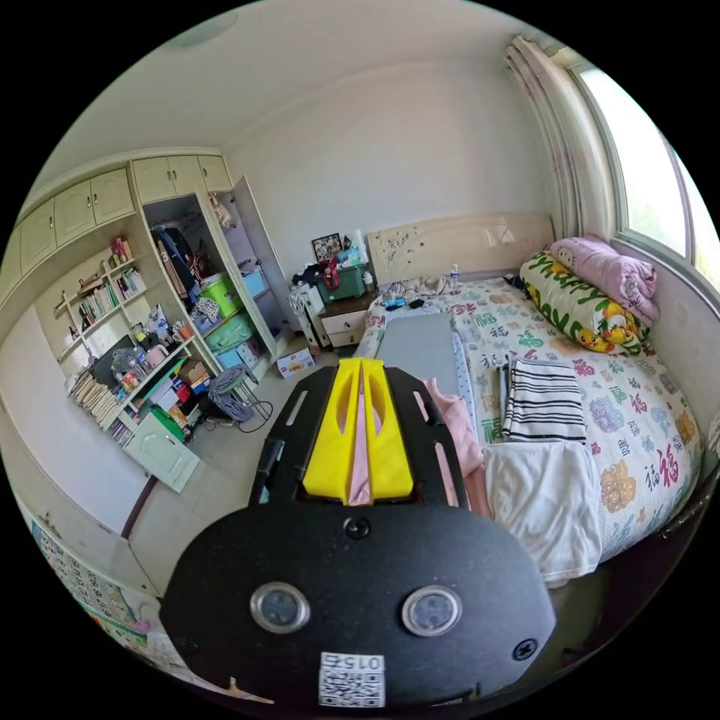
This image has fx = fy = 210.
Determine whether the point at column 316, row 283 is positioned at a distance of less than 1 metre from the camera.
No

From the camera, how far is the point at column 553, row 390? Tell me briefly.
Close to 0.73 metres.

Of the point at column 213, row 506 and the point at column 363, row 221, which is a longer way from the camera? Answer in a sentence.
It would be the point at column 363, row 221.

